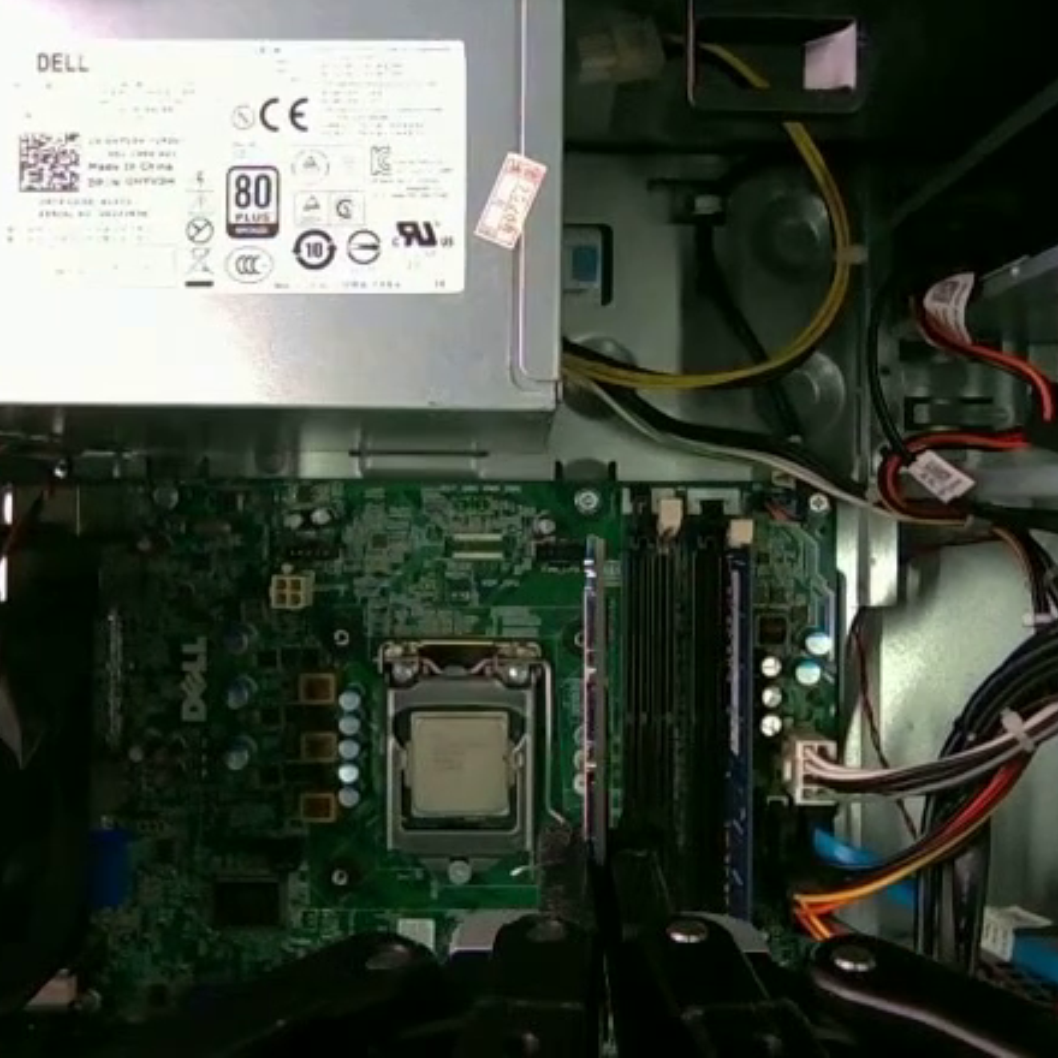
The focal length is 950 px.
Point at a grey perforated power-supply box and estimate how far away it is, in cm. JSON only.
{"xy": [234, 174], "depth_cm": 15.7}
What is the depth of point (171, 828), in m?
0.29
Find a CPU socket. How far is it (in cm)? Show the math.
Pixel: (462, 756)
Edges: (465, 640), (465, 857)
Apparent size = 857 − 640 = 217 px
True size ≈ 6.6 cm
Depth = focal length × true size ÷ apparent size = 950 × 6.6 ÷ 217 = 28.9 cm
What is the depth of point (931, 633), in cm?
31.5
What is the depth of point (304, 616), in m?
0.30
